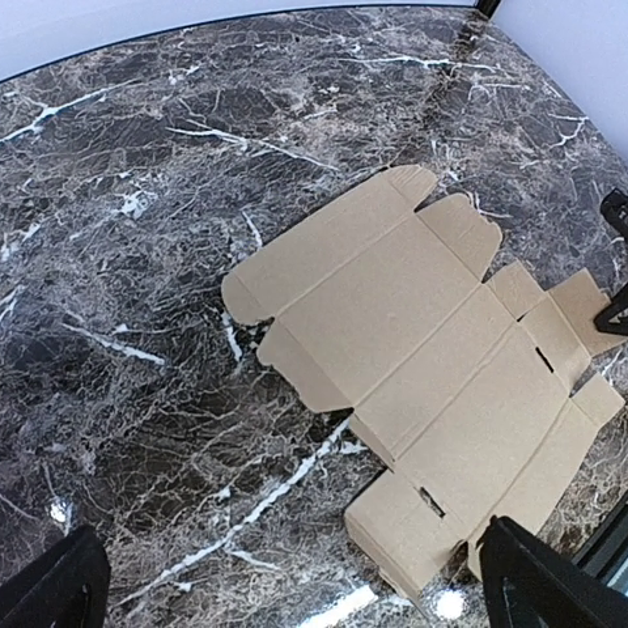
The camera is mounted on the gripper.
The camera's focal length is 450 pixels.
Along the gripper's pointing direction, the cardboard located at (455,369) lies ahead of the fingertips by 24.1 centimetres.
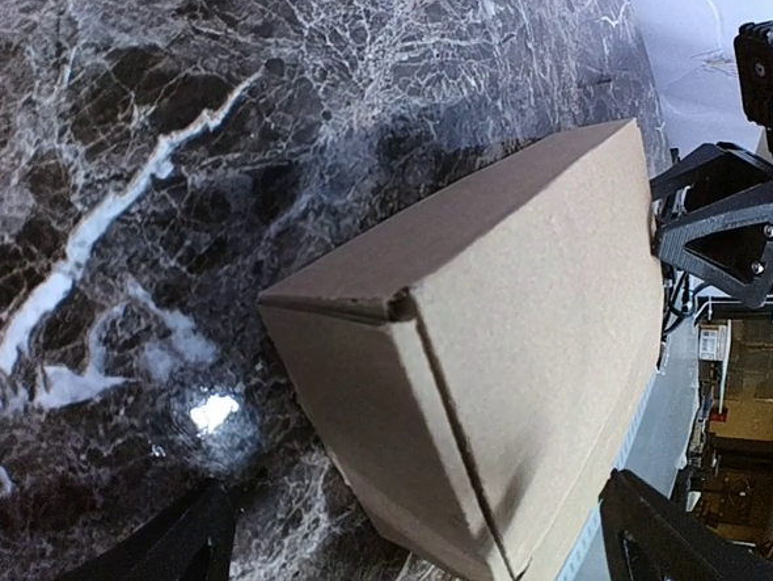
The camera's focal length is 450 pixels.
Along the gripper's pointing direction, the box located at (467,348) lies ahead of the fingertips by 0.6 centimetres.
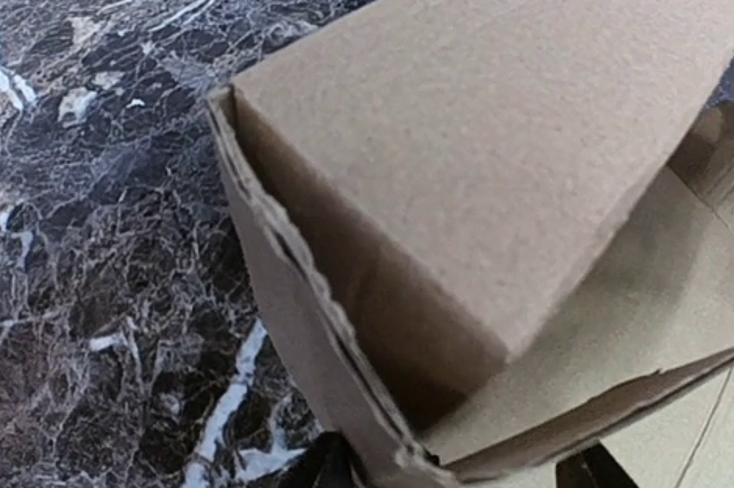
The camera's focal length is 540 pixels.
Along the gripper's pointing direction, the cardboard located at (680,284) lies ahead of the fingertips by 10.2 centimetres.
